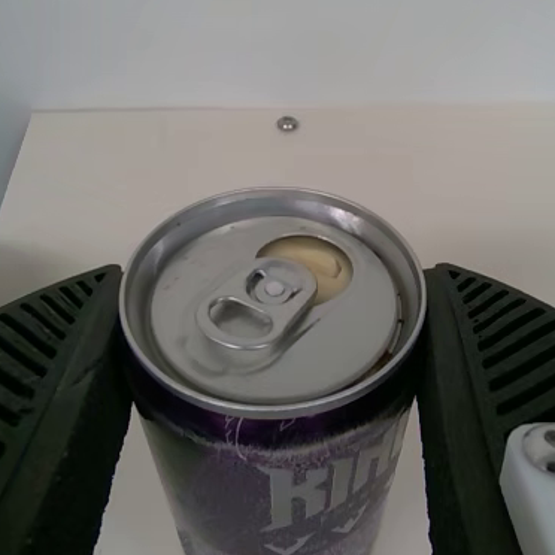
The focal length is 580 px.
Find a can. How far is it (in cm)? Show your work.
Location: (273, 303)
Opposite edges: (133, 393), (412, 393)
Size in pixels = 412 - 133 = 279 px
Real size ≈ 5.0 cm
Depth = focal length · real size / size in pixels = 580 · 5.0 / 279 = 10.4 cm
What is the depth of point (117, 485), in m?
0.238
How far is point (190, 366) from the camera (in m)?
0.100
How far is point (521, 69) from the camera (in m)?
0.392
